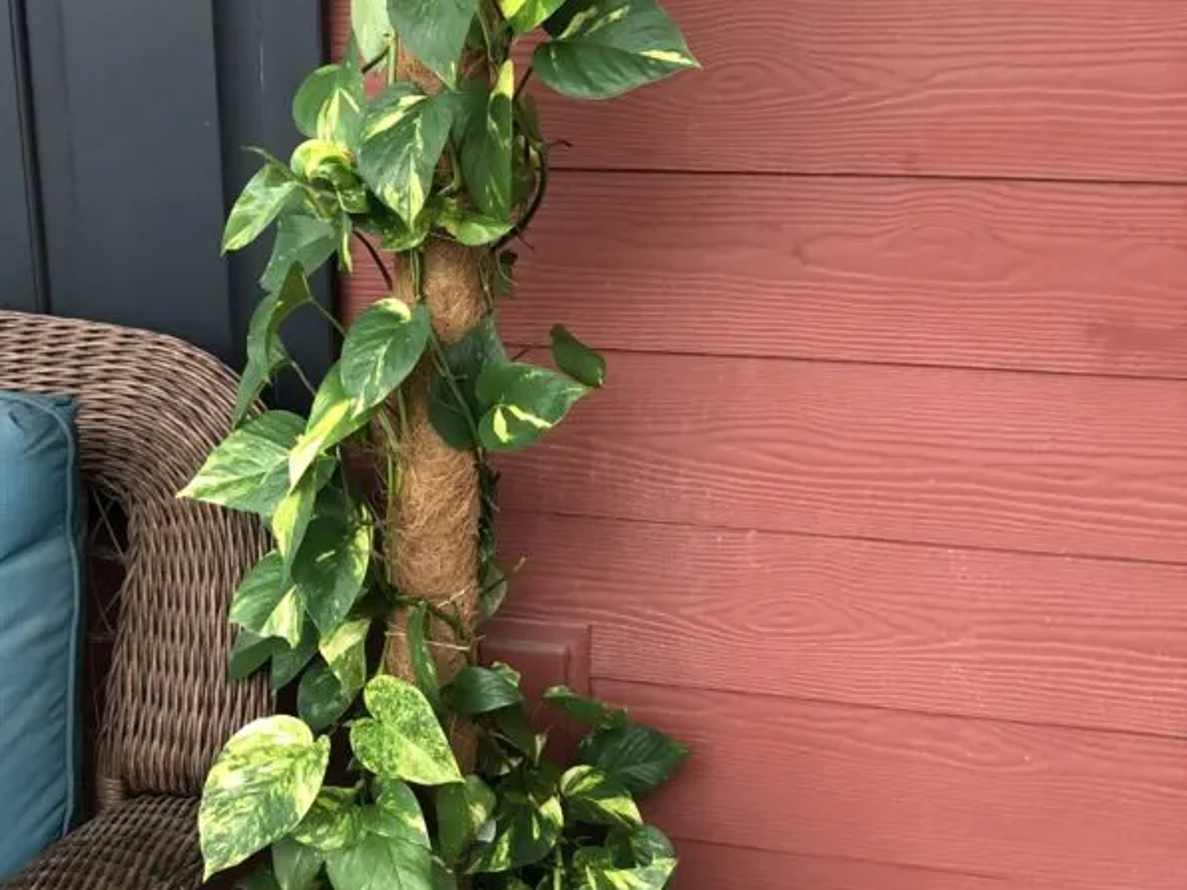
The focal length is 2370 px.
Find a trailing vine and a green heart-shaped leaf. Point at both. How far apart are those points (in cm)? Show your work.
Trailing vine: at (381, 673), depth ≈ 218.6 cm
Green heart-shaped leaf: at (610, 40), depth ≈ 201.6 cm
Offset across the image ≈ 58.9 cm
Depth offset = 218.6 − 201.6 = 17.0 cm
Distance = √(offset across the image² + depth offset²) = √(58.9² + 17.0²) = 61.3 cm
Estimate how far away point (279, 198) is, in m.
2.076
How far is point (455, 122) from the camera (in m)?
2.006
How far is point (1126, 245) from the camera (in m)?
2.272
